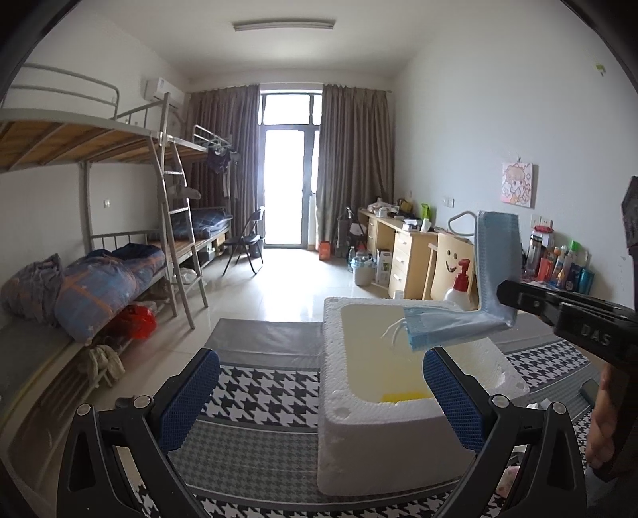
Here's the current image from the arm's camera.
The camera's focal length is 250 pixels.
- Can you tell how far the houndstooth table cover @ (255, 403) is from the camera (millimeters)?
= 314
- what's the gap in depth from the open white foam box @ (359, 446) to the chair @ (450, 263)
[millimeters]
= 1057
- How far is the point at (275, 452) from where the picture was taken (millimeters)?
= 239
